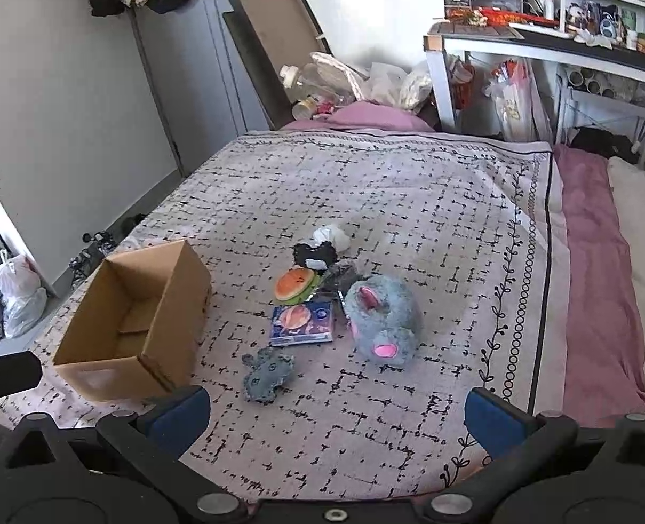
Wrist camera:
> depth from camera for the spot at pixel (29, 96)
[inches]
About 45.0 in
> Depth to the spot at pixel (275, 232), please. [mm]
About 645 mm
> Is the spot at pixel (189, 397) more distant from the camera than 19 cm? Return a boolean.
False
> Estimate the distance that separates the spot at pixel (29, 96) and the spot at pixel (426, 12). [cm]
About 146.7 cm
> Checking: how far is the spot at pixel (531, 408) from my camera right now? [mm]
About 344 mm
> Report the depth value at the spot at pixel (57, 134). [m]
About 1.317 m
